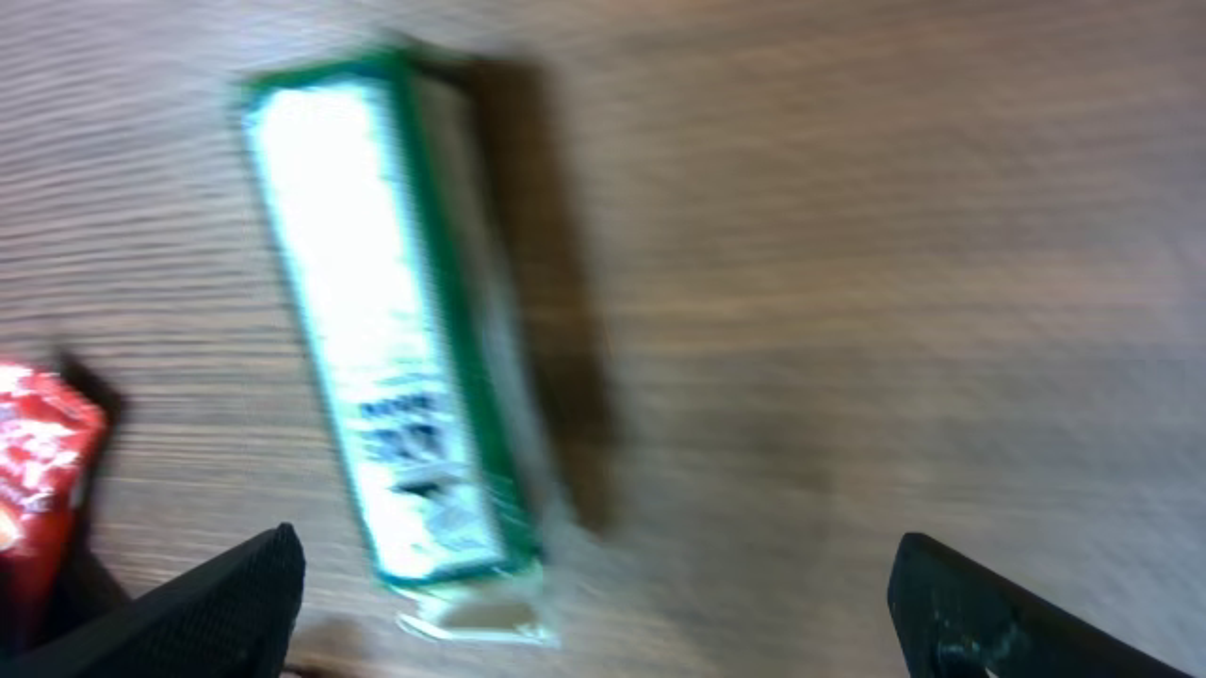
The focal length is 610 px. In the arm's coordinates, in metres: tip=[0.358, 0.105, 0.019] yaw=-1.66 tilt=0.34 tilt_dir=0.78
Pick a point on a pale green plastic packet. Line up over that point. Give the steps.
Pale green plastic packet: at (358, 130)
Going straight down, the gripper lands at: (639, 472)
Gap right in the image ≈ -0.042 m
Gap up in the image ≈ 0.066 m
Image right, in the arm's axes = (cos(yaw), sin(yaw)) = (cos(-1.66), sin(-1.66)) = (-0.089, -0.996)
Image up, in the arm's axes = (-sin(yaw), cos(yaw)) = (0.996, -0.089)
Move = gap right × image right + gap up × image up = -0.042 × (-0.089, -0.996) + 0.066 × (0.996, -0.089) = (0.069, 0.036) m
Goal = tip + move = (0.358, 0.105) + (0.069, 0.036) = (0.427, 0.141) m
Distance to move = √(0.069² + 0.036²) = 0.078 m
Lined up to begin with (within 0.02 m)? 0.078 ≥ 0.02, so no
